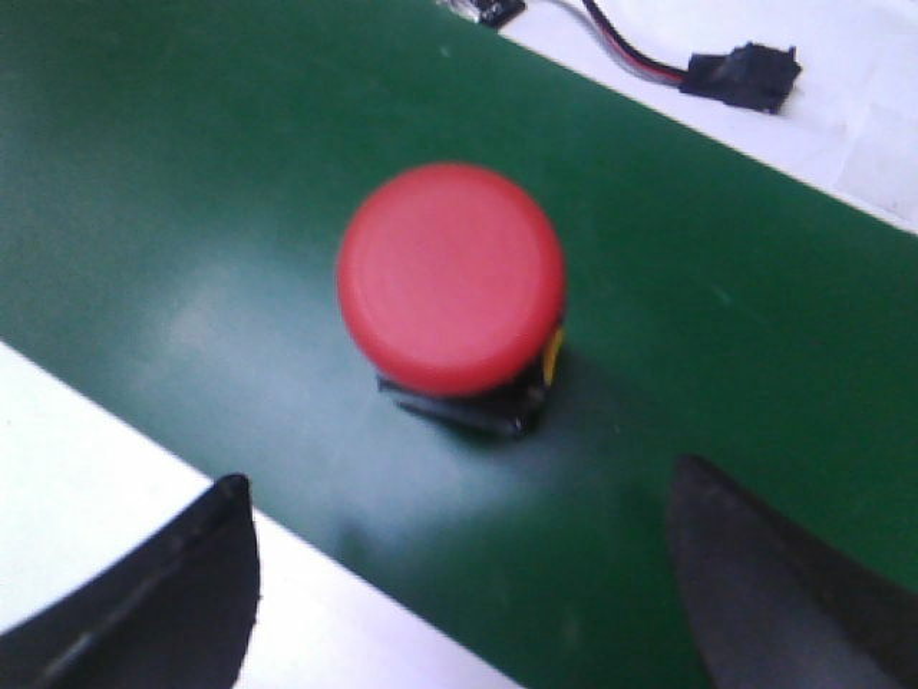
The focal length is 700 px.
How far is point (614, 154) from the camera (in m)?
0.199
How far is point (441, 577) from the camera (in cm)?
17.2
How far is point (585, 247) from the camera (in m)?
0.192
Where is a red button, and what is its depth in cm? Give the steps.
Pixel: (451, 261)
Endpoints: (451, 164), (451, 395)
Size in pixels = 395 - 164 = 231 px
Actual size ≈ 3.6 cm
Depth = focal length · actual size / size in pixels = 700 · 3.6 / 231 = 10.9 cm
